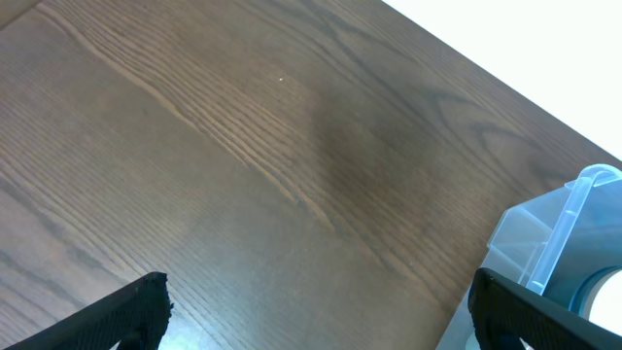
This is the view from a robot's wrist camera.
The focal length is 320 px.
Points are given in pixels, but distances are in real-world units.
### How far off is point (305, 240) from point (239, 71)? Answer in a sentence.
I'd say 25.2cm.

### Estimate the depth separation of point (103, 17) relative to point (98, 199). Tell me briefly.
6.8cm, approximately.

### Which of the two, point (149, 221) or point (239, 71), is further from the camera? Answer in a sentence.
It would be point (239, 71).

### Estimate depth: point (521, 42). Tell me briefly.
Close to 43.2cm.

### Find the depth of point (305, 240). Tell me briefly.
Estimated at 39.1cm.

### Is point (100, 271) less than 16cm from the camera? Yes or no?
no

